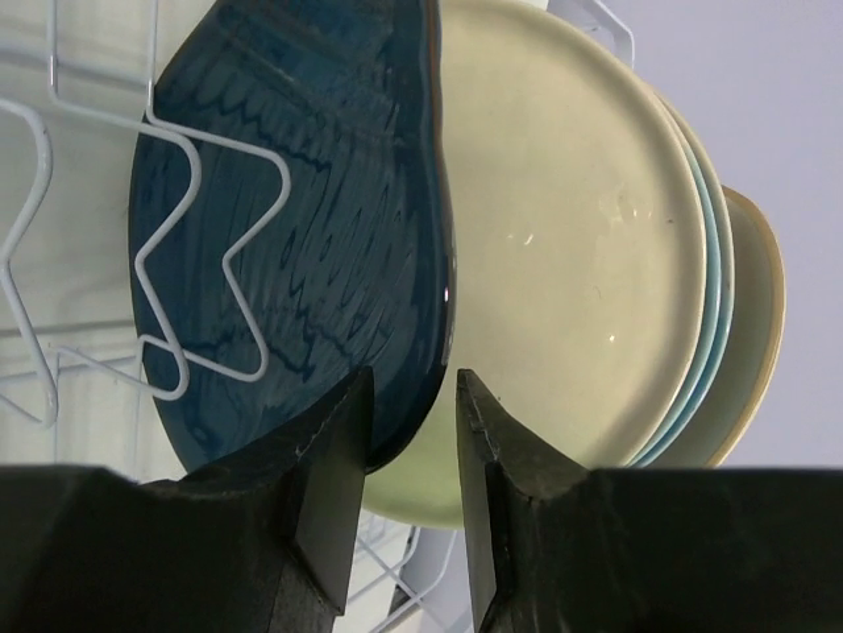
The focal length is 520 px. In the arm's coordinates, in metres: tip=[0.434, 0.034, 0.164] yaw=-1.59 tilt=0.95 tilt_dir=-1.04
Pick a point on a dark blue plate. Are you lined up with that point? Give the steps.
Dark blue plate: pixel (323, 82)
Spot straight below the gripper: (413, 378)
Gap right in the image ≈ 0.015 m, ignoring height (the point only appears left of the landing spot because of the viewpoint)
Gap up in the image ≈ 0.077 m
Image right, in the arm's axes = (cos(yaw), sin(yaw)) = (cos(-1.59), sin(-1.59)) = (-0.019, -1.000)
Image up, in the arm's axes = (-sin(yaw), cos(yaw)) = (1.000, -0.019)
Move = gap right · image right + gap up · image up = 0.015 · (-0.019, -1.000) + 0.077 · (1.000, -0.019) = (0.077, -0.016) m
Goal = tip + move = (0.434, 0.034) + (0.077, -0.016) = (0.511, 0.018) m
Distance to move = √(0.077² + (-0.016)²) = 0.079 m
Lined up (within 0.02 m)? 0.079 ≥ 0.02, so no
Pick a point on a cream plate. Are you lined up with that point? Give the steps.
Cream plate: pixel (577, 214)
Spot straight below the gripper: (413, 378)
Gap right in the image ≈ 0.081 m
Gap up in the image ≈ 0.033 m
Image right, in the arm's axes = (cos(yaw), sin(yaw)) = (cos(-1.59), sin(-1.59)) = (-0.019, -1.000)
Image up, in the arm's axes = (-sin(yaw), cos(yaw)) = (1.000, -0.019)
Move = gap right · image right + gap up · image up = 0.081 · (-0.019, -1.000) + 0.033 · (1.000, -0.019) = (0.031, -0.082) m
Goal = tip + move = (0.434, 0.034) + (0.031, -0.082) = (0.465, -0.048) m
Distance to move = √(0.031² + (-0.082)²) = 0.088 m
Lined up (within 0.02 m)? 0.088 ≥ 0.02, so no
